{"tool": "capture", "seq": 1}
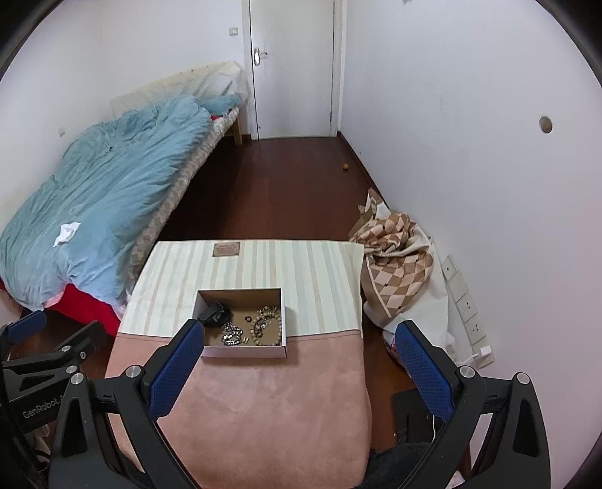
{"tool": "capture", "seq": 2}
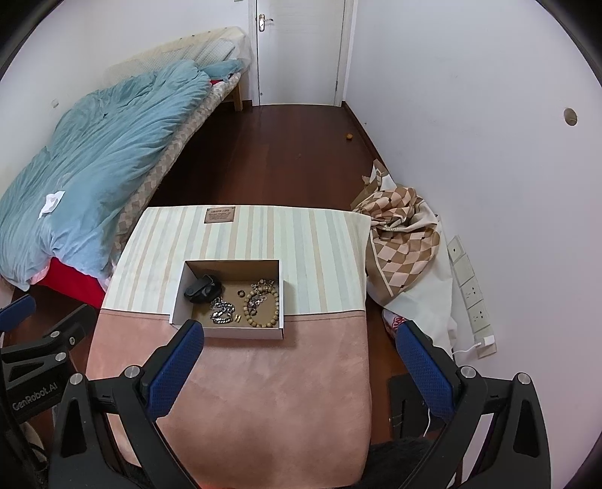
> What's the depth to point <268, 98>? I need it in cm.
198.8 cm
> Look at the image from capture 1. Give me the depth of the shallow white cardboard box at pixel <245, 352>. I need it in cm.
38.2 cm
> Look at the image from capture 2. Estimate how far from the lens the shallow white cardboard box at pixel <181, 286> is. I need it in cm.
35.8 cm
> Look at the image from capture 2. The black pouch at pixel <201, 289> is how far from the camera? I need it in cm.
37.0 cm
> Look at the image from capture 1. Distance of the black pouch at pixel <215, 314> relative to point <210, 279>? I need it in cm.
13.7 cm
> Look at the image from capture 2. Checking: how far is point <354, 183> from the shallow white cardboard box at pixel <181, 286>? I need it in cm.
121.4 cm
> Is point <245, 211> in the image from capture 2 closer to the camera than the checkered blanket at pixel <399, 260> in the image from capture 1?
yep
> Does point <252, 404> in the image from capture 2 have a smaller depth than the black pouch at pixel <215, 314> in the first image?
yep
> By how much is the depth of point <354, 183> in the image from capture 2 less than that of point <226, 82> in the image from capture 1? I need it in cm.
29.1 cm
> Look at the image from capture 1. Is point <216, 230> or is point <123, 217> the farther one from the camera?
point <216, 230>
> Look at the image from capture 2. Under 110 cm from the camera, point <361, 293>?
yep
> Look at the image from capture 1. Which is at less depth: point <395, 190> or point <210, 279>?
point <210, 279>
